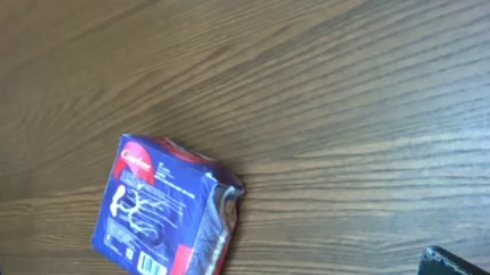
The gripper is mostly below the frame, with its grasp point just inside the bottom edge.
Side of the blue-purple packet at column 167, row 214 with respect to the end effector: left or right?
left

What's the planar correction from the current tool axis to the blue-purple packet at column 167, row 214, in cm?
3.5 centimeters left, 16.0 centimeters down

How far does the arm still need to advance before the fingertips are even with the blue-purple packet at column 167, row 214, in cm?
22.3 centimeters

